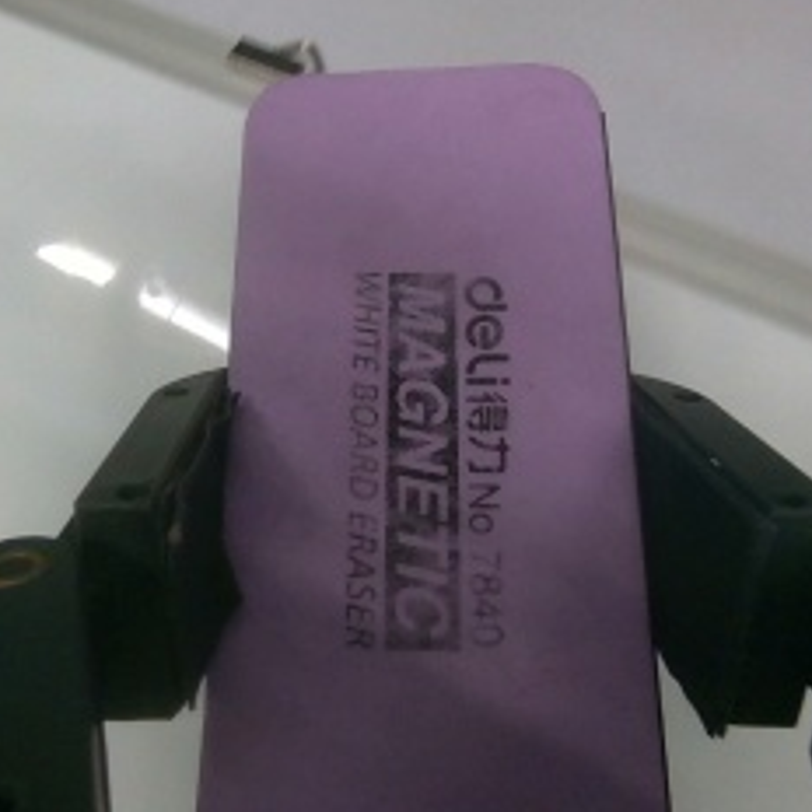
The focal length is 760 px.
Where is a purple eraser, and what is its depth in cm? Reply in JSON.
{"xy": [432, 680], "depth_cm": 7.6}
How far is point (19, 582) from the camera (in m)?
0.063
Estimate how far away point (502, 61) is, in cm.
20.9
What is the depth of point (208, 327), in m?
0.163
